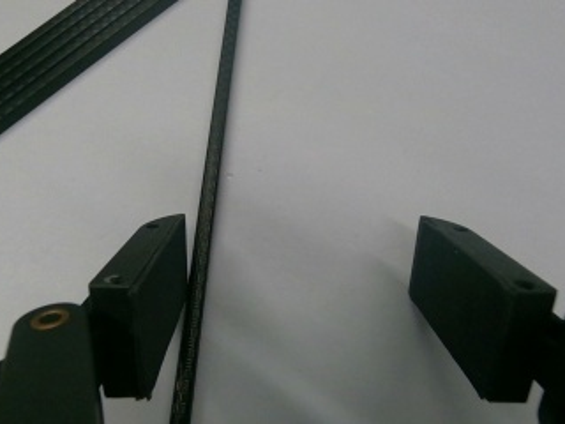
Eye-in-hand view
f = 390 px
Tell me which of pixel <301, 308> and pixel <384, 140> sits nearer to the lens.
Pixel <301, 308>.
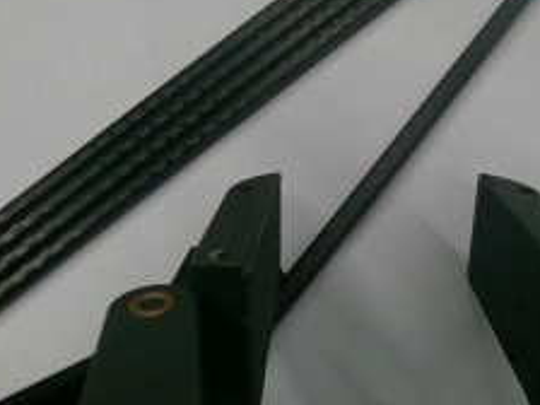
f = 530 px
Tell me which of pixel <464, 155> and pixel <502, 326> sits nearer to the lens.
Pixel <502, 326>.
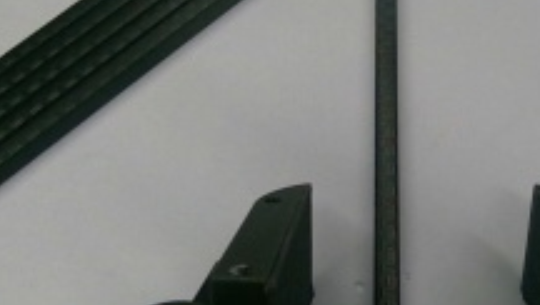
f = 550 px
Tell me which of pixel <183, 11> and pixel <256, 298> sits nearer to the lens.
Pixel <256, 298>.
